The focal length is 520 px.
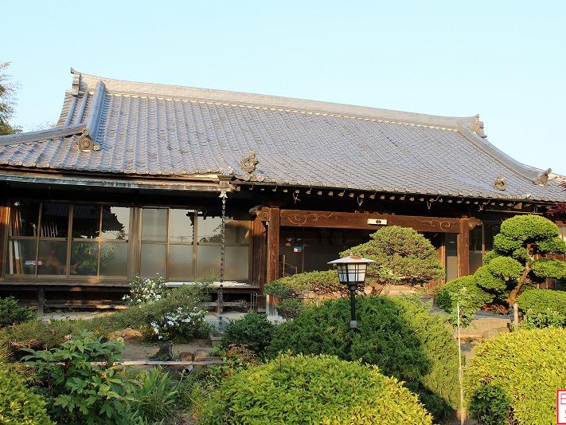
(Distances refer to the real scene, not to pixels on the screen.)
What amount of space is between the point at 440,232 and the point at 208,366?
749cm

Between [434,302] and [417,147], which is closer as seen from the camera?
[434,302]

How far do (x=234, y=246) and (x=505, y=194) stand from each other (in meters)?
6.29

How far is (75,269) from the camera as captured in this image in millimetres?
10773

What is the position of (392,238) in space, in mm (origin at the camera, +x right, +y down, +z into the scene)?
(1696, 393, 8038)

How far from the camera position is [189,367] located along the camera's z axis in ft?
20.4

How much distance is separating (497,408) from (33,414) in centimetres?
359

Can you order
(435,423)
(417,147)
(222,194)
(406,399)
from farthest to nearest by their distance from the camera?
(417,147)
(222,194)
(435,423)
(406,399)

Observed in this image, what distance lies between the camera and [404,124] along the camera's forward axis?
1748cm

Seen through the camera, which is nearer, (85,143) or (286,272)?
(85,143)

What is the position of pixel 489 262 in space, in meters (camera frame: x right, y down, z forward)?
(3.41, 0.83, 8.58)

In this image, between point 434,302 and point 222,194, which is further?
point 434,302

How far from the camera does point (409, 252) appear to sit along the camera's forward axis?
811 centimetres

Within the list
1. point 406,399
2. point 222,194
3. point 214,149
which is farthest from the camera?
point 214,149

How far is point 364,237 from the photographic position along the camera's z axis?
14004 millimetres

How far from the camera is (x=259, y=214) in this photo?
425 inches

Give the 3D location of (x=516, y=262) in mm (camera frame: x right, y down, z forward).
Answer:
(3757, 807, 8378)

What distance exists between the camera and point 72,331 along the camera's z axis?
5880mm

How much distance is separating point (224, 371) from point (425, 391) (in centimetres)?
228

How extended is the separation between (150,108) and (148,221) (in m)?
4.61

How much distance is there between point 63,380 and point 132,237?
7560 millimetres

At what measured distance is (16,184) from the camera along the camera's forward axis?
10.5 metres

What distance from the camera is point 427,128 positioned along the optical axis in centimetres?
1765
